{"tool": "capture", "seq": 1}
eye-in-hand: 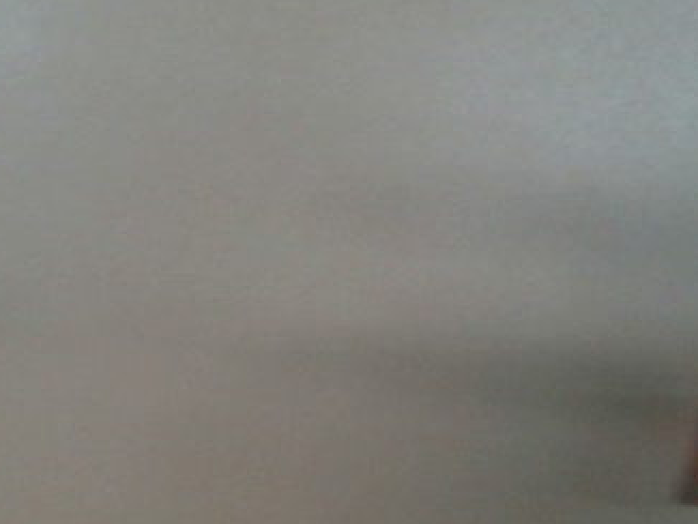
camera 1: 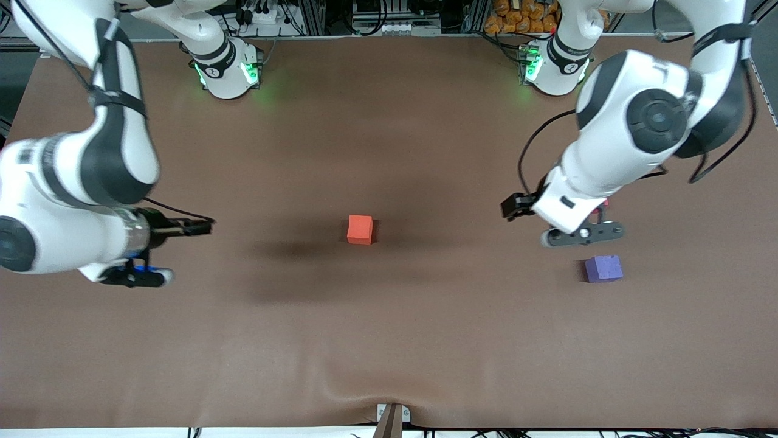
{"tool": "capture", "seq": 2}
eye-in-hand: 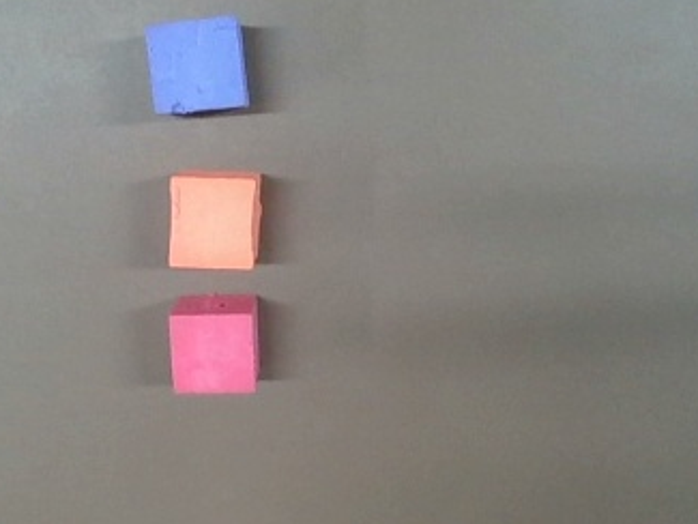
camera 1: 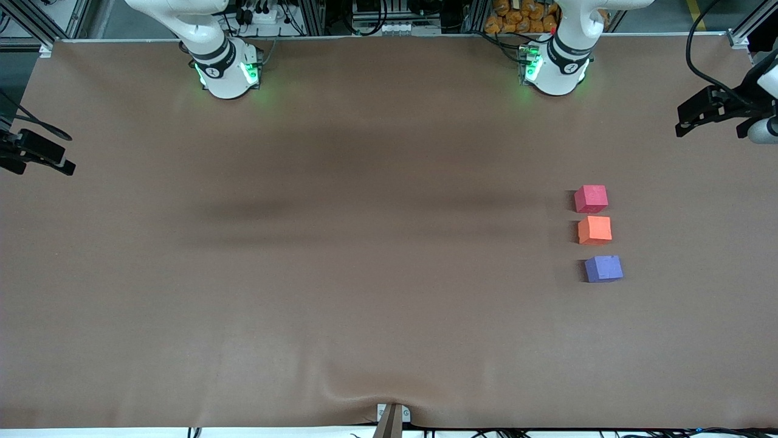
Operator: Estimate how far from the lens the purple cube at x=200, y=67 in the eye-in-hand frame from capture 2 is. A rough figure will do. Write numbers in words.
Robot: fifty-five centimetres
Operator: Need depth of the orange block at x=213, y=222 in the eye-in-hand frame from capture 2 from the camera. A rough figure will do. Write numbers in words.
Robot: fifty-seven centimetres
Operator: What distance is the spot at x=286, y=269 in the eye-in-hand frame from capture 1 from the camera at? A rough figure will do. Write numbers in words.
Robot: forty-seven centimetres
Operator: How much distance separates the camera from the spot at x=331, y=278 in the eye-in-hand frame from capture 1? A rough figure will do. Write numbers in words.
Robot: forty-eight centimetres
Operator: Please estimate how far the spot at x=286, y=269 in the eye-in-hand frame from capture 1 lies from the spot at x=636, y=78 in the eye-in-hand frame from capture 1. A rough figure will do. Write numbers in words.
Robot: twenty-two centimetres
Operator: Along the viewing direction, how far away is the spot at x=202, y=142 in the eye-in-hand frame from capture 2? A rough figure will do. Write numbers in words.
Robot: sixty-two centimetres
